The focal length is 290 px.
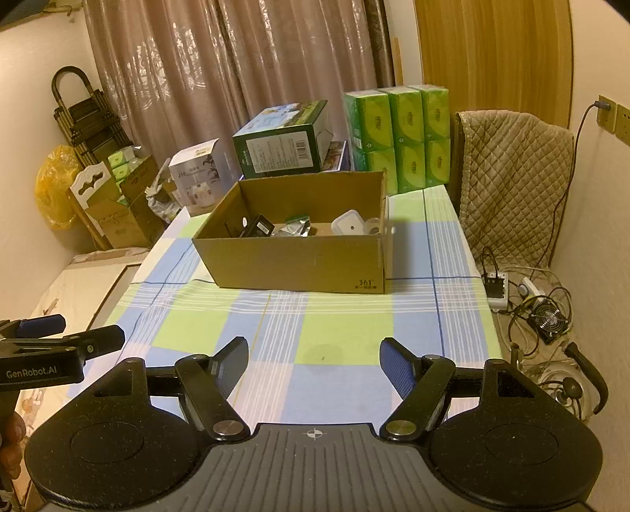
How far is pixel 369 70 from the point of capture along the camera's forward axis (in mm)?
1223

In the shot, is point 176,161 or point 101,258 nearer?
point 176,161

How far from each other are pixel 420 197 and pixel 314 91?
1142mm

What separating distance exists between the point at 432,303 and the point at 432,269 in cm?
8.2

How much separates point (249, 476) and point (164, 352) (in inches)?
20.75

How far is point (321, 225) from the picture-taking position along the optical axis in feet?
2.203

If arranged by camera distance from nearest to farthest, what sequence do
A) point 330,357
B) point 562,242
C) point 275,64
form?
point 330,357 → point 562,242 → point 275,64

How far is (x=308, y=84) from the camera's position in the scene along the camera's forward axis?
4.625ft

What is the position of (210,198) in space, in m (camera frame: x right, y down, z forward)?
(-0.300, -0.215, 0.792)

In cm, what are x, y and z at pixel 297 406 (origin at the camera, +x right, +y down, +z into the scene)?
(-2.3, 18.4, 37.8)

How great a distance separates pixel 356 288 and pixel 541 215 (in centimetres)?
73.1

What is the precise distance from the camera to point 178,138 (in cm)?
165.6

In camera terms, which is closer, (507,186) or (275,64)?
(507,186)

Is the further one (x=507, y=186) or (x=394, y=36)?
(x=394, y=36)

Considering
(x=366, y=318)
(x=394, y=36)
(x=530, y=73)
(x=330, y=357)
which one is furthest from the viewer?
(x=394, y=36)

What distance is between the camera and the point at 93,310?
1.030 m

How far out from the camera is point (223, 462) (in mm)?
46

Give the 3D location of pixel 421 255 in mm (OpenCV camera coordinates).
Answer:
(208, -34, 549)

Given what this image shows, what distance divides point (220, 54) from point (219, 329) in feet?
5.043

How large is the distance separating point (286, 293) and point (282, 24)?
1.473m

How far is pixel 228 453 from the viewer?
4.9 centimetres

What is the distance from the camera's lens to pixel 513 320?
0.722 meters

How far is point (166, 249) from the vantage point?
2.401ft
